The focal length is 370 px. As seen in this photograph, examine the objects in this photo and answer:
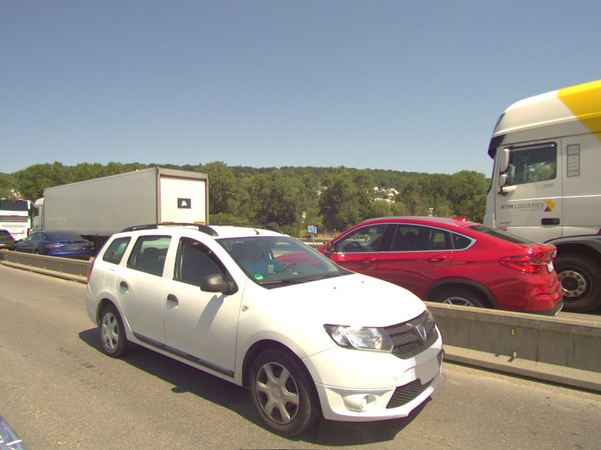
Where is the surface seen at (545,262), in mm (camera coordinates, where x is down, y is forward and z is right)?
(425, 4512, 2832)

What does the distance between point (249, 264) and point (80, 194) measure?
731 inches

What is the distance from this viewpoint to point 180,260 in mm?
5117

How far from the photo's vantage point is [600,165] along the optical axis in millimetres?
6384

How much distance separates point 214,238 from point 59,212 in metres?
20.8

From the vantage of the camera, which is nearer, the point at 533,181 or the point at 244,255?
the point at 244,255

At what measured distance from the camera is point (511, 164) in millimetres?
7194

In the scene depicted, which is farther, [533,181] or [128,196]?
[128,196]

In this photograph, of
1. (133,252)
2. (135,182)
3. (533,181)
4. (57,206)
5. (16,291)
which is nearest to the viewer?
(133,252)

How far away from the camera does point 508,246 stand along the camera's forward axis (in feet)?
15.1

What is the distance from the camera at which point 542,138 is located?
6892 millimetres

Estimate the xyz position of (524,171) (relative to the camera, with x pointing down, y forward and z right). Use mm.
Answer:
(-916, 6853, 3934)

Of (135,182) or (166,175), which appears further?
(135,182)

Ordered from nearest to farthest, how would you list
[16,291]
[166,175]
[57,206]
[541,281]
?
[541,281] → [16,291] → [166,175] → [57,206]

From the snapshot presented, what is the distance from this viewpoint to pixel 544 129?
6817 mm

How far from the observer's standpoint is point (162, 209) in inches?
580

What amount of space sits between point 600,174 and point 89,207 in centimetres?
2015

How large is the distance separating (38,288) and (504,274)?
10.3 meters

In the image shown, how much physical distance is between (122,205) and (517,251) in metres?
16.2

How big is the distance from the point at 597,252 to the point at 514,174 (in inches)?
69.9

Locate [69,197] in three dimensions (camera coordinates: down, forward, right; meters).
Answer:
(-1.54, 20.47, -13.08)

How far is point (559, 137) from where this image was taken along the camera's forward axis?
6.71 metres

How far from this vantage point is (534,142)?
6946mm
